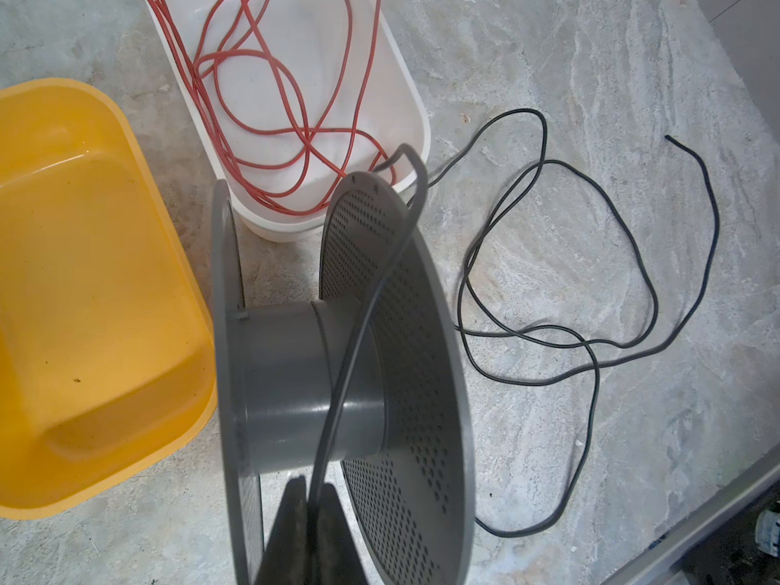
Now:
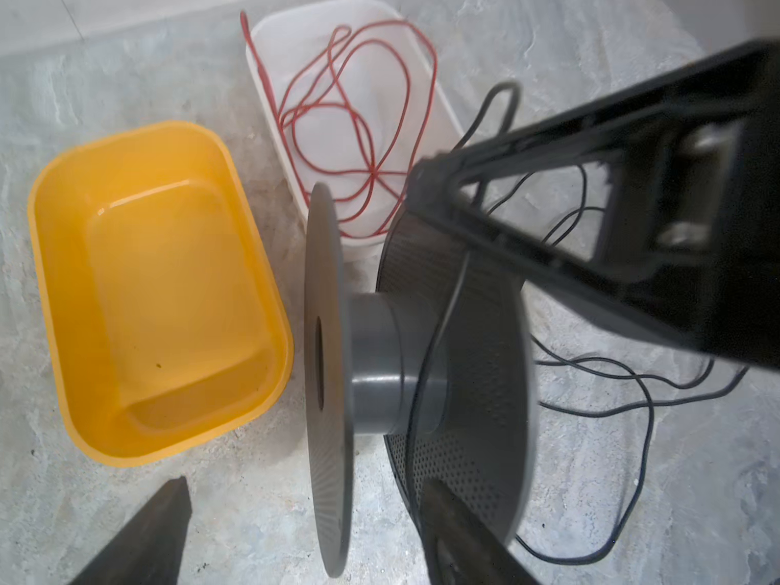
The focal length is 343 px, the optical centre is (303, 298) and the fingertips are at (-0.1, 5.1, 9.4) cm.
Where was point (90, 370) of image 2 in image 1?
out of view
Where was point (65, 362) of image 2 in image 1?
out of view
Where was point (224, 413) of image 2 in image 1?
[160, 427]
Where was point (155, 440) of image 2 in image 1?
[82, 469]
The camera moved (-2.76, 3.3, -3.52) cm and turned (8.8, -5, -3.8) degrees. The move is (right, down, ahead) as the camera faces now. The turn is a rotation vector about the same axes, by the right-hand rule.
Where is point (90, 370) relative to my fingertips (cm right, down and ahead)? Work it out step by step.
Same point in image 1: out of view, so can't triangulate
Depth: about 26.8 cm
Right of the camera: about -16.6 cm
Down from the camera: about 5.2 cm
Offset = (right, down, depth) - fingertips = (-16.6, 5.2, 26.8) - (-0.1, 5.1, 9.4) = (-16.5, 0.1, 17.4) cm
Is that point where the fingertips would close? no
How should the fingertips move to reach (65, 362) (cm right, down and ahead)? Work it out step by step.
Same point in image 1: out of view, so can't triangulate
Depth: about 24.3 cm
Right of the camera: about -16.8 cm
Down from the camera: about 4.2 cm
Offset = (right, down, depth) - fingertips = (-16.8, 4.2, 24.3) - (-0.1, 5.1, 9.4) = (-16.7, -0.9, 14.9) cm
Is that point where the fingertips would close? no
